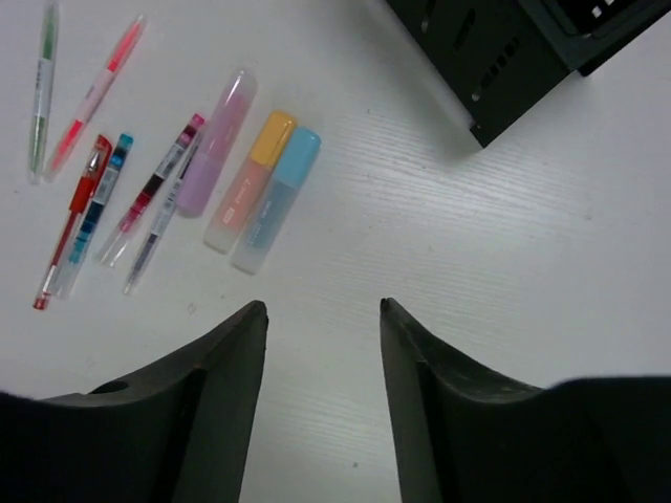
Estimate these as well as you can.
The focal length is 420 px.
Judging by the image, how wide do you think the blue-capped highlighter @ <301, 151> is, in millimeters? 23 millimeters
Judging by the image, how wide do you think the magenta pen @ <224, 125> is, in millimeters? 22 millimeters
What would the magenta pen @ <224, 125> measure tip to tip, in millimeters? 125 millimeters
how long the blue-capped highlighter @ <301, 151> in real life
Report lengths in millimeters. 121 millimeters
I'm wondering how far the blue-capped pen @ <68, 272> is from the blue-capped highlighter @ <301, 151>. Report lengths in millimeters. 212 millimeters
